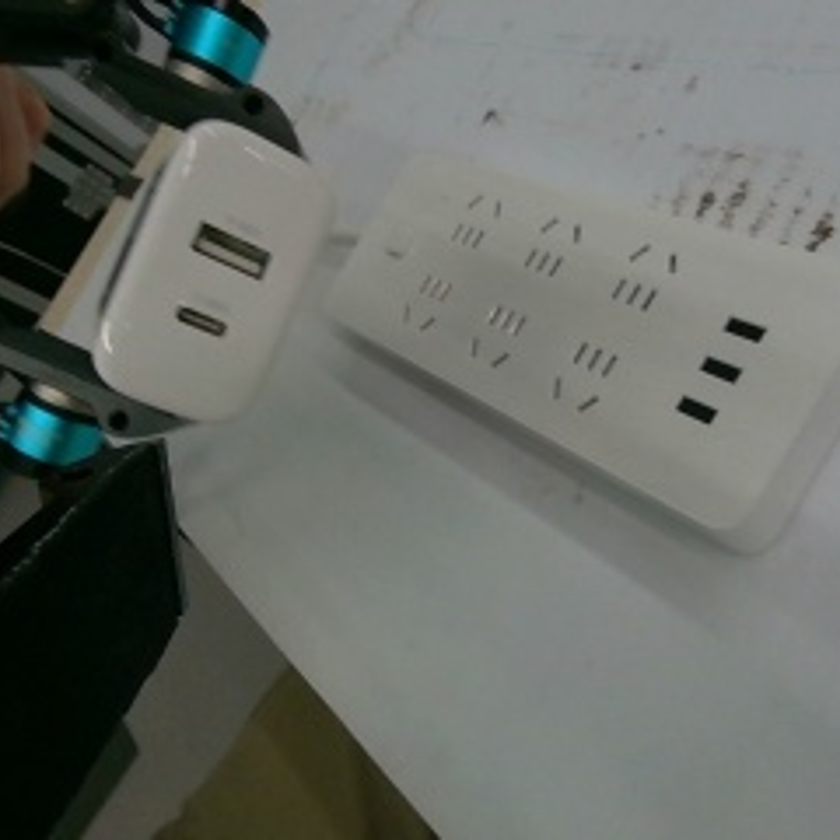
[INFO] width of the white charger at (229, 225): 0.027 metres
[INFO] the white charger at (229, 225) longest visible dimension: 0.045 metres
[INFO] depth reading for the power strip: 0.237 metres
[INFO] the power strip_width: 0.084 metres
